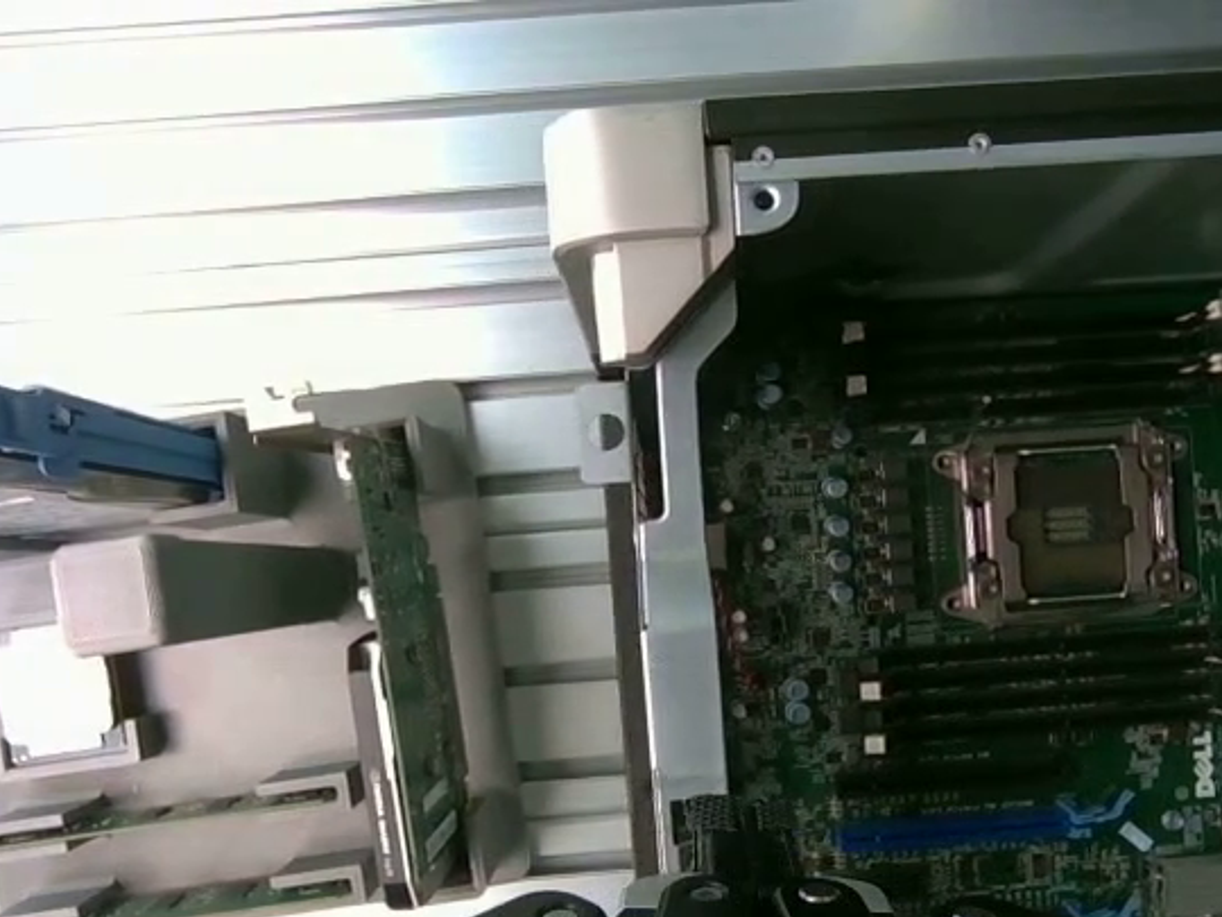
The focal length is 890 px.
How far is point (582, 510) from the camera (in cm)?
36.9
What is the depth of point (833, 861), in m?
0.35
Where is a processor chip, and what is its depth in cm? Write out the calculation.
Pixel: (1071, 542)
Edges: (961, 533), (1173, 516)
Size in pixels = √((1173 - 961)² + (533 - 516)²) = 213 px
Actual size ≈ 8.5 cm
Depth = focal length · actual size / size in pixels = 890 · 8.5 / 213 = 35.5 cm
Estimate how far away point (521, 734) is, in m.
0.37
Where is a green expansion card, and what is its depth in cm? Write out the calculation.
Pixel: (401, 680)
Edges: (363, 434), (434, 888)
Size in pixels = √((434 - 363)² + (888 - 434)²) = 460 px
Actual size ≈ 15.5 cm
Depth = focal length · actual size / size in pixels = 890 · 15.5 / 460 = 30.0 cm
